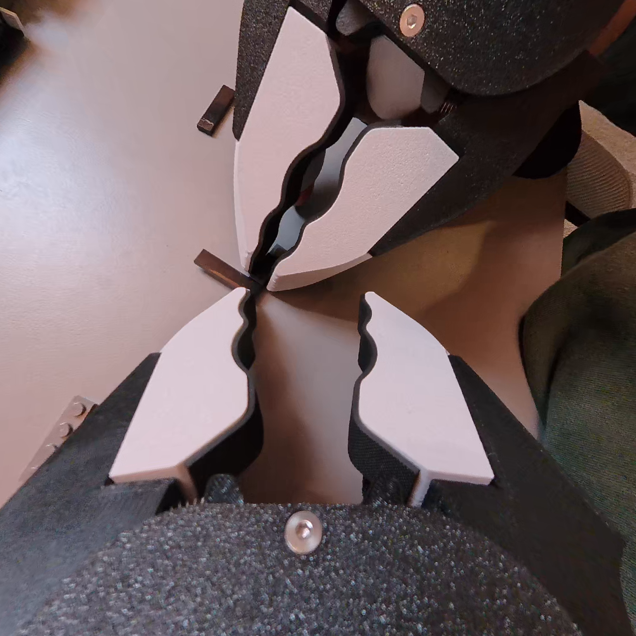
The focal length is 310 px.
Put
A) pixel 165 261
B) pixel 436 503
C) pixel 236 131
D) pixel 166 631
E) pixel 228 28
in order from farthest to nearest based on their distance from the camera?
pixel 228 28 → pixel 165 261 → pixel 236 131 → pixel 436 503 → pixel 166 631

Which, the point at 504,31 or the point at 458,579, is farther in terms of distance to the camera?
the point at 504,31

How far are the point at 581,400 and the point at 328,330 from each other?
0.398 ft

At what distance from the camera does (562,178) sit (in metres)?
0.23

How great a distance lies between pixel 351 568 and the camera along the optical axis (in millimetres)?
45

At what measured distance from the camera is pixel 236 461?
0.232 ft

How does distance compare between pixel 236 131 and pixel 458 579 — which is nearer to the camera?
pixel 458 579

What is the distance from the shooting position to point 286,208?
124 millimetres

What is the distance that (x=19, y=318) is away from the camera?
122 millimetres

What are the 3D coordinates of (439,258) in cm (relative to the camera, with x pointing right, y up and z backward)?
(7.1, 3.6, -18.7)

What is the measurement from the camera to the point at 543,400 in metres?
0.18

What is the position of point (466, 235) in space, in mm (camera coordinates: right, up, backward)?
(91, 51, -196)

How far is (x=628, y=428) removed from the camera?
0.422ft

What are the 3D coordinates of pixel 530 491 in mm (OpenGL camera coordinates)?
(40, -33, -60)

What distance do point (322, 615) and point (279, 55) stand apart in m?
0.13

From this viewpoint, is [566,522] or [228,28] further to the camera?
[228,28]

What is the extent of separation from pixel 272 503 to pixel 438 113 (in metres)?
0.15

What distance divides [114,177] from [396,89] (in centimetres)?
13.0

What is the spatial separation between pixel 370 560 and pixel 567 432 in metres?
0.15

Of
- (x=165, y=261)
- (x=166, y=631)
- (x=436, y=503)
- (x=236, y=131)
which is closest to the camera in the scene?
(x=166, y=631)

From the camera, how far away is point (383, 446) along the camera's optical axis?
67 millimetres

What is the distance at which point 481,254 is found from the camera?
7.72 inches

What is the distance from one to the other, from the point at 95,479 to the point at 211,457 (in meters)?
0.02
